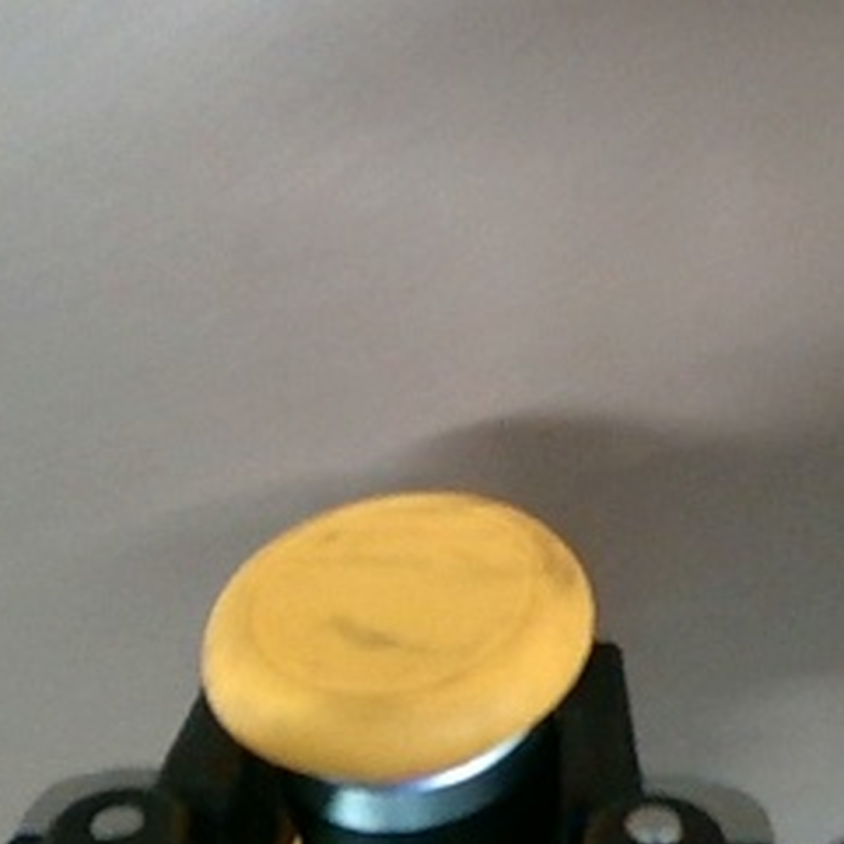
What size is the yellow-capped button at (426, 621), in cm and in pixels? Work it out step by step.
Actual size: about 3.9 cm
Endpoints: (224, 723), (569, 551)
Apparent size = sqrt((569 - 224)^2 + (723 - 551)^2) = 385 px
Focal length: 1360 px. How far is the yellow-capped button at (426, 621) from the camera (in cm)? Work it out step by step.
Depth = focal length * actual size / apparent size = 1360 * 3.9 / 385 = 13.8 cm
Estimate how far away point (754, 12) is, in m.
0.154
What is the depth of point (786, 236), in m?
0.161
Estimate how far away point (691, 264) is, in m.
0.163
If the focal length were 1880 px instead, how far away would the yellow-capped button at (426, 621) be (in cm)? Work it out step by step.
Depth = focal length * actual size / apparent size = 1880 * 3.9 / 385 = 19.0 cm
